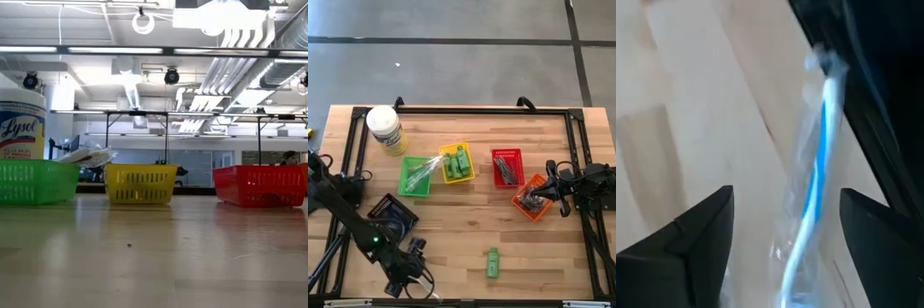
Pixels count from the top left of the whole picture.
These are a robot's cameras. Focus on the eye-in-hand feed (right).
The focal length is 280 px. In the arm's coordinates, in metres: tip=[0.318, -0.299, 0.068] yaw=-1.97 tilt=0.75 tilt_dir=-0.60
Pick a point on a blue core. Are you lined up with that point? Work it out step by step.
Blue core: pixel (816, 183)
Where the gripper would land, going straight down: (764, 224)
Error right in the picture ≈ 0.029 m
Error up in the picture ≈ 0.022 m
Picture right, in the arm's axes = (cos(yaw), sin(yaw)) = (cos(-1.97), sin(-1.97)) = (-0.389, -0.921)
Picture up, in the arm's axes = (-sin(yaw), cos(yaw)) = (0.921, -0.389)
Move = error right * picture right + error up * picture up = 0.029 * (-0.389, -0.921) + 0.022 * (0.921, -0.389) = (0.009, -0.035) m
Target = tip + move = (0.318, -0.299) + (0.009, -0.035) = (0.327, -0.334) m
Distance to move = sqrt(0.009^2 + (-0.035)^2) = 0.036 m
Lined up (within 0.02 m)? 0.036 >= 0.02, so no
